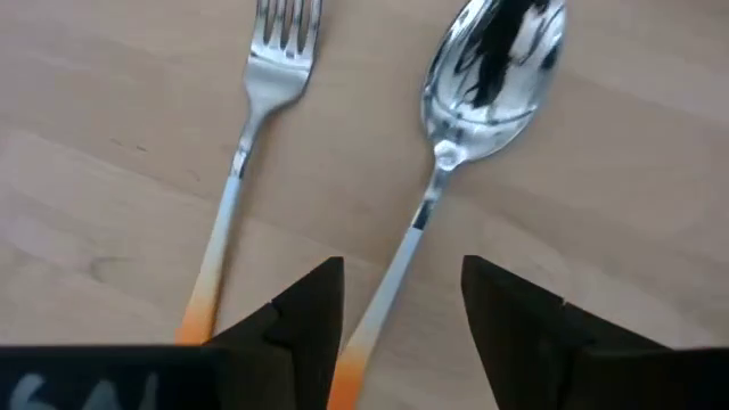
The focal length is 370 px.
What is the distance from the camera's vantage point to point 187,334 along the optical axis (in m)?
0.144

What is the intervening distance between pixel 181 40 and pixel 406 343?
0.147m

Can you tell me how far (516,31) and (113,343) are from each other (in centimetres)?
19.0

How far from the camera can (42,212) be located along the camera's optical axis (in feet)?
0.487

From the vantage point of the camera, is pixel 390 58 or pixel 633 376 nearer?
pixel 633 376

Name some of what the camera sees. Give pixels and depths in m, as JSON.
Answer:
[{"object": "spoon", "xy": [478, 68], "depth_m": 0.124}, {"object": "fork", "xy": [246, 148], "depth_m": 0.142}]

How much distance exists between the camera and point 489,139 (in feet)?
0.425

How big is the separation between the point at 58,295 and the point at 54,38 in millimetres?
104

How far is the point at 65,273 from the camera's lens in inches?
5.83

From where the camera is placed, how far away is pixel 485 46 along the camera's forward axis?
122mm

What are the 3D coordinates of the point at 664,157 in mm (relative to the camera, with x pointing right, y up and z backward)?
(108, 18, -133)

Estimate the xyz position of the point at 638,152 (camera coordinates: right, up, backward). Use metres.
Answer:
(0.099, 0.020, -0.133)

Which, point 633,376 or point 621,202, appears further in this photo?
point 621,202

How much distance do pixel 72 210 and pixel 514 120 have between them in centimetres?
17.3

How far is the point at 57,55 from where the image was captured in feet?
0.485

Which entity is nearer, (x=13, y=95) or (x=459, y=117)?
(x=459, y=117)

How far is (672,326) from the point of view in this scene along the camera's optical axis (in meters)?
0.132

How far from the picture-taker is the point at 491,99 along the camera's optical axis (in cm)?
12.5
